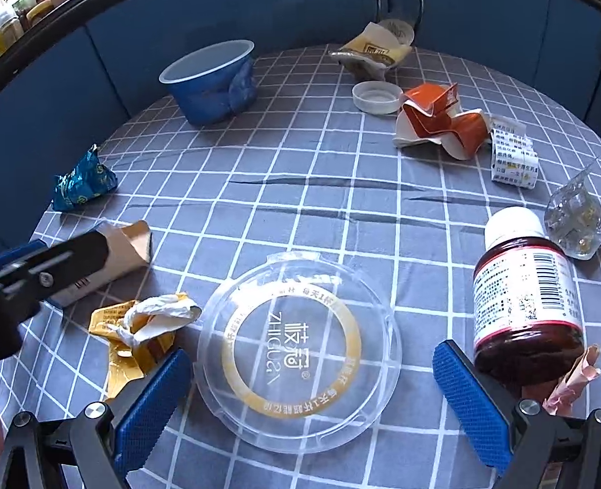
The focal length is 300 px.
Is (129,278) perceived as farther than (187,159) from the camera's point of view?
No

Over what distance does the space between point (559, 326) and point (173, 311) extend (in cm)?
13.9

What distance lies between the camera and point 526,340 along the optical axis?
70 mm

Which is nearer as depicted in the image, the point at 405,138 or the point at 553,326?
the point at 553,326

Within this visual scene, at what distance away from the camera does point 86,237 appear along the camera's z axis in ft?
0.385

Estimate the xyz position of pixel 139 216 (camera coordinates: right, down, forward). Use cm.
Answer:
(-11.3, -2.1, 19.1)

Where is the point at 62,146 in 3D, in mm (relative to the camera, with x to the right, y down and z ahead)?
(-337, -142, 316)

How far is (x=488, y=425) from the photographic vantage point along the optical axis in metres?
0.061

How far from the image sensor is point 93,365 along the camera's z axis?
5.20 inches

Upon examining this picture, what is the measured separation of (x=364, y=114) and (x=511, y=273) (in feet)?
0.567

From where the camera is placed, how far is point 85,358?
13.5cm

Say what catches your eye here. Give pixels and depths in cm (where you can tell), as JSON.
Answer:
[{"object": "dark pill bottle", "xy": [524, 299], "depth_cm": 7.7}, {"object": "orange wrapper", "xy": [440, 121], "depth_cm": 16.7}, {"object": "printed leaflet", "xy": [514, 156], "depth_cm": 14.5}, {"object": "cream packet", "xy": [376, 50], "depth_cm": 23.2}, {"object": "white cap", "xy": [376, 97], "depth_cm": 21.8}, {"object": "clear round plastic lid", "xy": [297, 348]}]

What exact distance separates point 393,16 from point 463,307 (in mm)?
400

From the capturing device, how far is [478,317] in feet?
0.291

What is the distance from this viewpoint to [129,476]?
96 millimetres

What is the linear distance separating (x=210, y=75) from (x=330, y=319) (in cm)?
19.4

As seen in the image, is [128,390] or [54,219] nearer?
[128,390]

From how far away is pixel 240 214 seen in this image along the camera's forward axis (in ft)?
0.572
